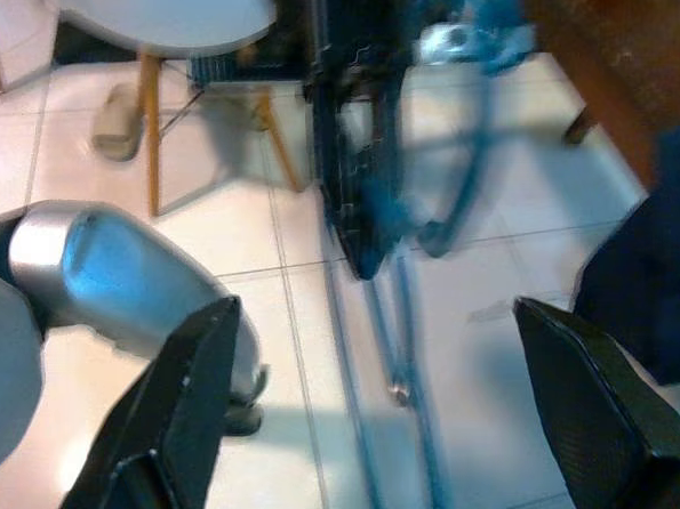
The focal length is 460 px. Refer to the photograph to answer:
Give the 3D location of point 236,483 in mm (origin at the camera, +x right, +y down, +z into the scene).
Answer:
(-168, 371, 752)

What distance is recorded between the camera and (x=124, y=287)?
1.000 feet

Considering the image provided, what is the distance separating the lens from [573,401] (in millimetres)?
83

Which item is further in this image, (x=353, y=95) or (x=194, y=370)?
(x=353, y=95)

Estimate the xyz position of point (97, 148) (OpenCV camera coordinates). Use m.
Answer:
(-0.559, -0.244, 1.062)

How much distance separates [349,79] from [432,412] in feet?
2.695

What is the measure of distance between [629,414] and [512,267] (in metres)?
1.005

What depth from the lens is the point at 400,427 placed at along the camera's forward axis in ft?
2.724

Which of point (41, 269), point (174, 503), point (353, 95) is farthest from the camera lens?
point (41, 269)

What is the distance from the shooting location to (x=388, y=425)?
83.4 centimetres

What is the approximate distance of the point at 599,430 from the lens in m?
0.076

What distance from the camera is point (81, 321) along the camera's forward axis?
30.4 cm

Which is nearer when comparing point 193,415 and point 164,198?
point 193,415

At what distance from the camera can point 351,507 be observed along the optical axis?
748mm

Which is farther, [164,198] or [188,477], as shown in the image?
[164,198]

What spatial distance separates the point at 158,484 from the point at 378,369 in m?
0.824

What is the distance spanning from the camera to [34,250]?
0.276 meters

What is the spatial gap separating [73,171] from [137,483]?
116.3cm

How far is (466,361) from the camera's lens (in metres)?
0.909

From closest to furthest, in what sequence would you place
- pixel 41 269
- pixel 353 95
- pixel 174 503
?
pixel 174 503 → pixel 353 95 → pixel 41 269

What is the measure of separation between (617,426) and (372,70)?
11.0cm

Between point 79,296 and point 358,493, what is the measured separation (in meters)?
0.627

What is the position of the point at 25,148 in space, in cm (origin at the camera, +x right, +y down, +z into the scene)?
(-72.9, -24.5, 106.9)
